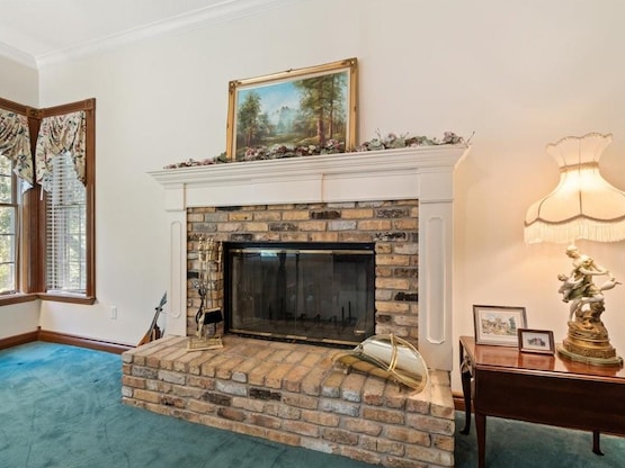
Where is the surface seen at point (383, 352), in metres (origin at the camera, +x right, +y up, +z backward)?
(0.40, -0.67, -1.81)

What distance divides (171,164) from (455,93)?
2.29 meters

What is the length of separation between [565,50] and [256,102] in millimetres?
2108

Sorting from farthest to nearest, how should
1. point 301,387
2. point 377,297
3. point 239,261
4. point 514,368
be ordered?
point 239,261
point 377,297
point 301,387
point 514,368

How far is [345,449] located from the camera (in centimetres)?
169

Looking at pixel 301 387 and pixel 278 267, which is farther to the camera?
pixel 278 267

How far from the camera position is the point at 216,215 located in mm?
2572

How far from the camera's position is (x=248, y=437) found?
1862mm

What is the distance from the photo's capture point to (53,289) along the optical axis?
355cm

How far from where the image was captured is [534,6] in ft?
6.45

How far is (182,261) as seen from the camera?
2634 mm

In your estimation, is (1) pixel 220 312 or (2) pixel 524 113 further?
(1) pixel 220 312

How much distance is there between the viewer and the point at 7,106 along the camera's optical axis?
3321 millimetres

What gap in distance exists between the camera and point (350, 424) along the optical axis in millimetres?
1682

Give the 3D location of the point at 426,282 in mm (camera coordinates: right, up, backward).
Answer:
(705, -302, -1977)

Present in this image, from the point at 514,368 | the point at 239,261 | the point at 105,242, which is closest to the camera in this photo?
the point at 514,368

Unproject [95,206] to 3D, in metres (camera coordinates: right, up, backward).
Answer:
(-2.14, 0.27, -3.27)

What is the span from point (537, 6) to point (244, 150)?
2177 millimetres

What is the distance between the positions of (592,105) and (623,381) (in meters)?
1.54

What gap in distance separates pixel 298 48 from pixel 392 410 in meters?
2.54

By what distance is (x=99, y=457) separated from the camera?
1691 mm

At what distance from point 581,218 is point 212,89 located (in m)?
2.77
